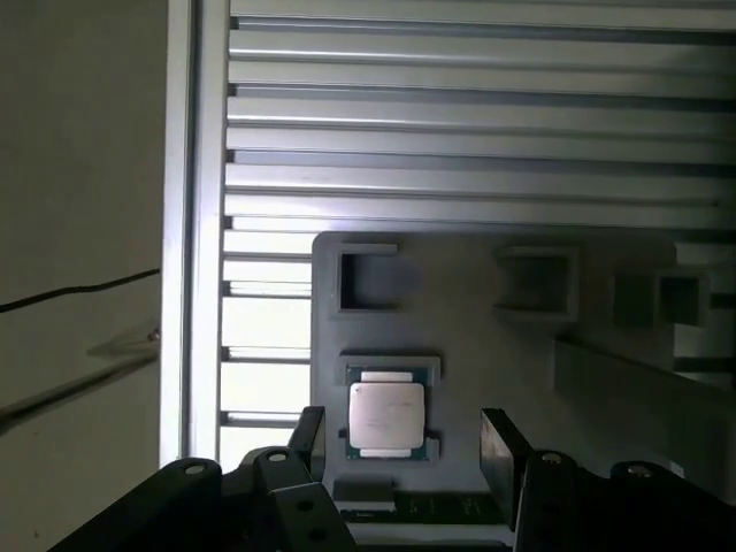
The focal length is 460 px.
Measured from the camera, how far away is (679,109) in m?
0.273

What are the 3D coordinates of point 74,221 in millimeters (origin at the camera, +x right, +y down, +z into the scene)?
(-726, -148, 1107)

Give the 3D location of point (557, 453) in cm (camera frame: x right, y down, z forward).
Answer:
(4.6, 4.2, 10.9)

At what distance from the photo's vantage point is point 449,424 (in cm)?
26.9

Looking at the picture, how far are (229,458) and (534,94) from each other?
0.288 metres

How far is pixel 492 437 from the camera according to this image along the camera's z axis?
0.135m

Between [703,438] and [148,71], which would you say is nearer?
[703,438]

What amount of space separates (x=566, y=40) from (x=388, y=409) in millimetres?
243

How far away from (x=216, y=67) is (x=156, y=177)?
37.46 inches

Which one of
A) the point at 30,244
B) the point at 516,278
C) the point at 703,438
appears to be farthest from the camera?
the point at 30,244

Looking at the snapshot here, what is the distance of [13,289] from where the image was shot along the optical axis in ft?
3.629

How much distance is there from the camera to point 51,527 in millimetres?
1148

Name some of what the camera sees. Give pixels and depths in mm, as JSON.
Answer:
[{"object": "cpu", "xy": [388, 415], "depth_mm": 254}]

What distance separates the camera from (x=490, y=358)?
10.58 inches

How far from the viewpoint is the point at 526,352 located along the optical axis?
0.269 metres

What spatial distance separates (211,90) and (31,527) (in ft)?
4.529

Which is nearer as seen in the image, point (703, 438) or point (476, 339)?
point (703, 438)

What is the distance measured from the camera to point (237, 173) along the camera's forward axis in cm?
27.2
